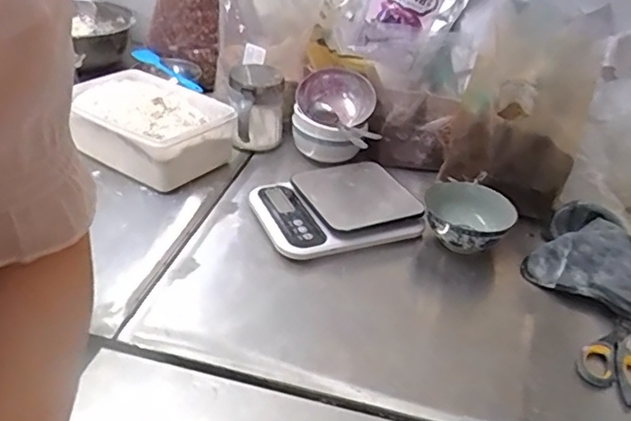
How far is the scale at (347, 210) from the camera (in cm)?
73.0
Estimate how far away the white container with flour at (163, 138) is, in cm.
79.1
